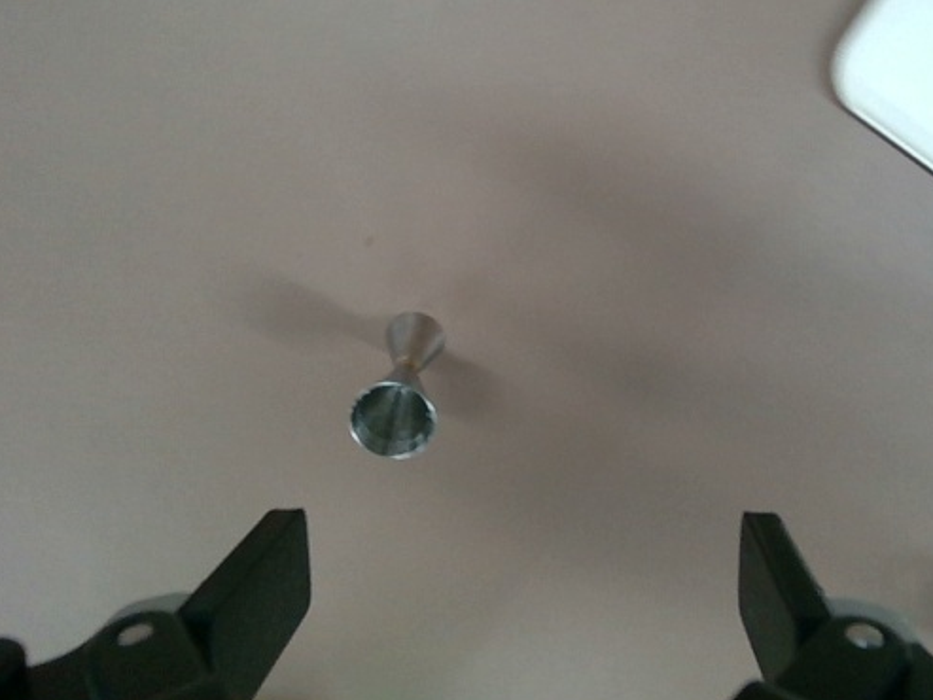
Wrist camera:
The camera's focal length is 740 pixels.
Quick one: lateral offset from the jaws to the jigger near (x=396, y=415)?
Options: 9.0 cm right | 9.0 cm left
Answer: 9.0 cm left
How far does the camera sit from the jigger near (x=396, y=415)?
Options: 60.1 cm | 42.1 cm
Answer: 42.1 cm
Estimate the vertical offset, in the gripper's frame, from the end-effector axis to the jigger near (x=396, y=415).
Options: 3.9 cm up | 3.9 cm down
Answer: 3.9 cm down
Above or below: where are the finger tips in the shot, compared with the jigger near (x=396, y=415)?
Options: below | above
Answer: below
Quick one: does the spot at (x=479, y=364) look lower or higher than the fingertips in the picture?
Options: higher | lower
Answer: higher
